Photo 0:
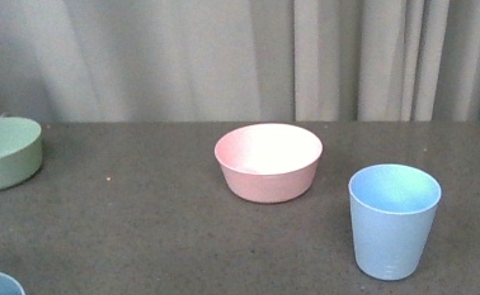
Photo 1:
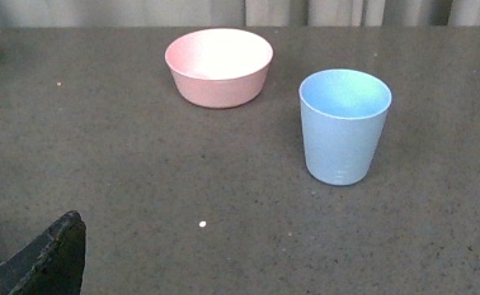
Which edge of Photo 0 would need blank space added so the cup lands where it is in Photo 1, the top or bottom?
Bottom.
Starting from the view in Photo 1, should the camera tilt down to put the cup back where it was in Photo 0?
No.
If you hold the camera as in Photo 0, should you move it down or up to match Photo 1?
Down.
